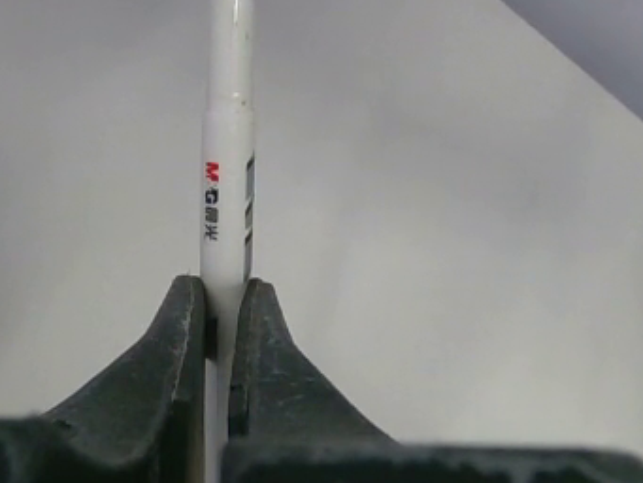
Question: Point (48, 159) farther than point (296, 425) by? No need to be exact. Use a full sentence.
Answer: Subtracting the depth of point (296, 425) from that of point (48, 159) gives 28 cm.

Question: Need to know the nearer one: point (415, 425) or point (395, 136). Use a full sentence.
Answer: Depth-wise, of point (415, 425) and point (395, 136), the nearer is point (415, 425).

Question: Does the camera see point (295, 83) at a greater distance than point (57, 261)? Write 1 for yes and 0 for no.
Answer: 1

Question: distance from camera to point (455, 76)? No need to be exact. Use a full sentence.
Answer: From where the picture was taken, point (455, 76) is about 53 cm away.

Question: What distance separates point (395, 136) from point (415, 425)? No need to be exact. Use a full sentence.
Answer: Between point (395, 136) and point (415, 425), the distance is 18 cm.

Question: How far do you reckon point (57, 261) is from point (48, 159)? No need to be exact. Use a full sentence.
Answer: The distance of point (57, 261) from point (48, 159) is about 6 cm.

